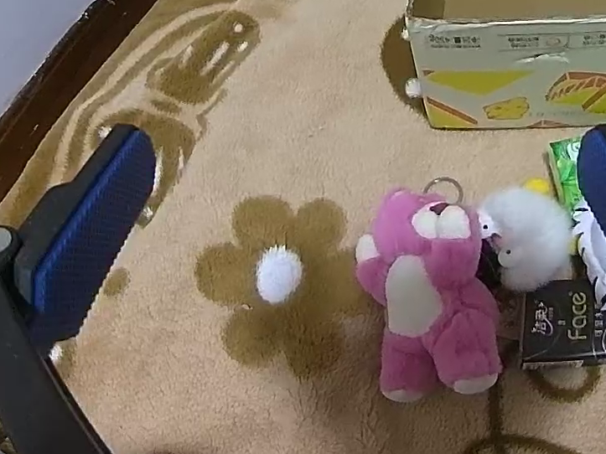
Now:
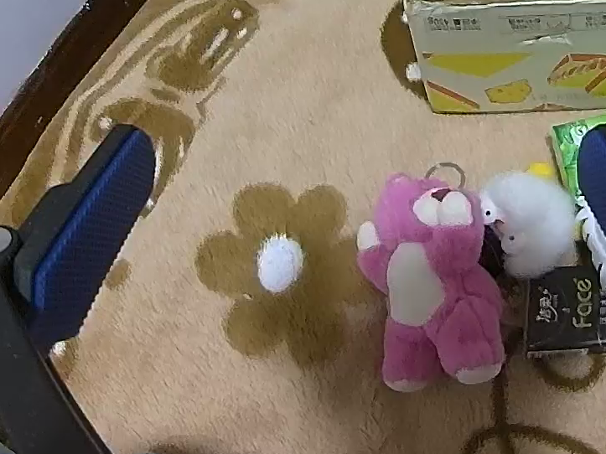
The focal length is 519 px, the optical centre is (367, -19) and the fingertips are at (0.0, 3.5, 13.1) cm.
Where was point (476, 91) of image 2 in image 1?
[474, 108]
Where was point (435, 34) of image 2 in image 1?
[435, 52]
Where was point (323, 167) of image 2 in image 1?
[322, 180]
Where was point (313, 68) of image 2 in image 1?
[313, 82]
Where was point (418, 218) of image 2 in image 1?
[417, 231]
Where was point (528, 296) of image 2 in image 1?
[524, 309]
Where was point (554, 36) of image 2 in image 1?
[552, 54]
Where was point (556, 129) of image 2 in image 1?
[553, 145]
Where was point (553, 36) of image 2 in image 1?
[551, 54]
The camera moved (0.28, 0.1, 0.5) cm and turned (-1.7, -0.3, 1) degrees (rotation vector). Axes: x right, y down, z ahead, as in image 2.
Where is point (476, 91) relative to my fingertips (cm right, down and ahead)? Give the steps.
Same point in image 1: (474, 108)
Lens distortion: small
Corrected for the turn = (474, 108) rotated by (1.7, 0.3, -1) degrees = (478, 90)
Shift in x = 478 - 476 = 2 px, too small to triangulate
Estimated depth ≈ 30.1 cm
Right of the camera ≈ 6.6 cm
Down from the camera ≈ 6.6 cm
Offset = (right, down, depth) - fingertips = (6.6, 6.6, 30.1) - (0.0, 3.5, 13.1) = (6.6, 3.1, 17.0) cm
Between the fingers? no
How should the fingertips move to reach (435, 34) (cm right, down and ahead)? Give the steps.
Same point in image 1: (435, 52)
Lens distortion: small
Corrected for the turn = (435, 52) rotated by (1.7, 0.3, -1) degrees = (439, 35)
Shift in x = 439 - 435 = 4 px, too small to triangulate
Estimated depth ≈ 26.4 cm
Right of the camera = (x - centre x) × depth / focal length = (435 - 367) × 26.4 / 519 = 3.5 cm
Down from the camera = (y - centre y) × depth / focal length = (34 - (-19)) × 26.4 / 519 = 2.7 cm
Offset = (right, down, depth) - fingertips = (3.5, 2.7, 26.4) - (0.0, 3.5, 13.1) = (3.5, -0.8, 13.3) cm
Between the fingers? no
